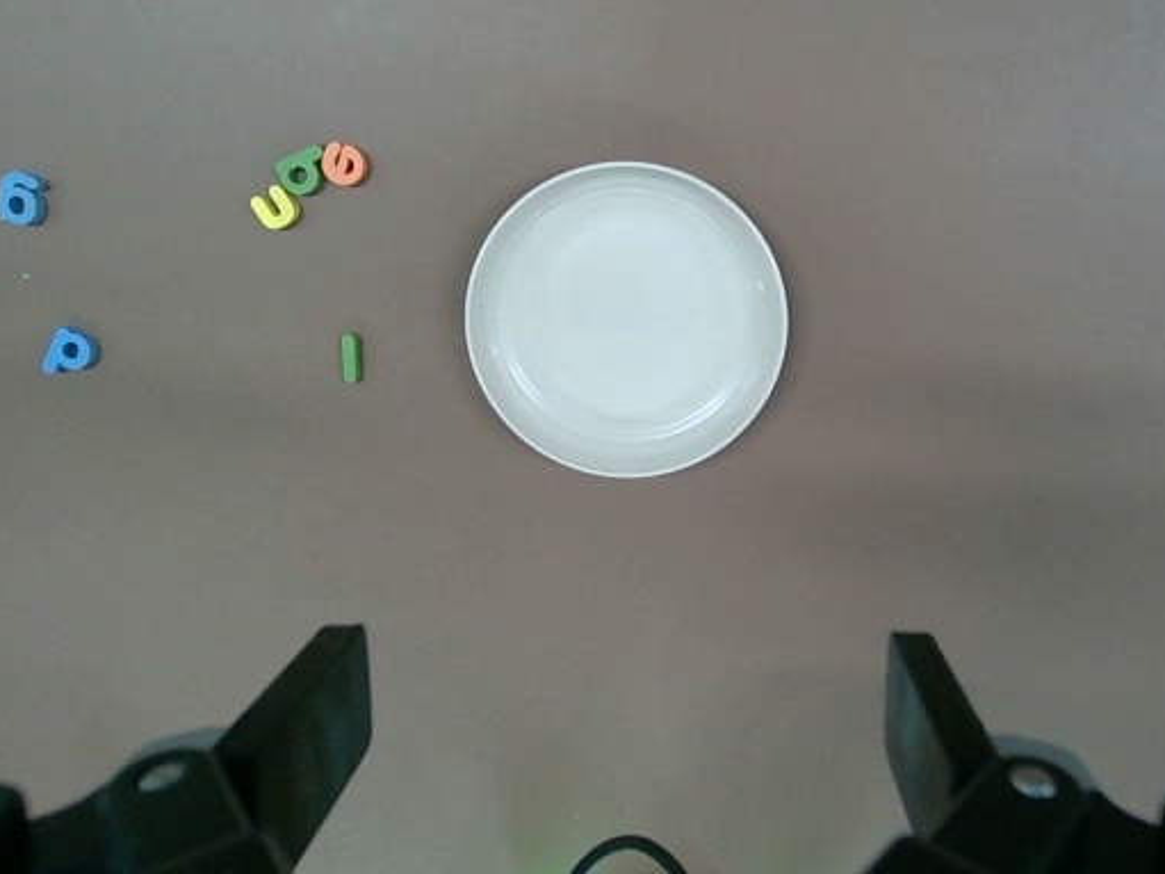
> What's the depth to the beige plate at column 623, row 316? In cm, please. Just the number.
56.5
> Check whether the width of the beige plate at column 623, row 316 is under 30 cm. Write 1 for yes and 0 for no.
1
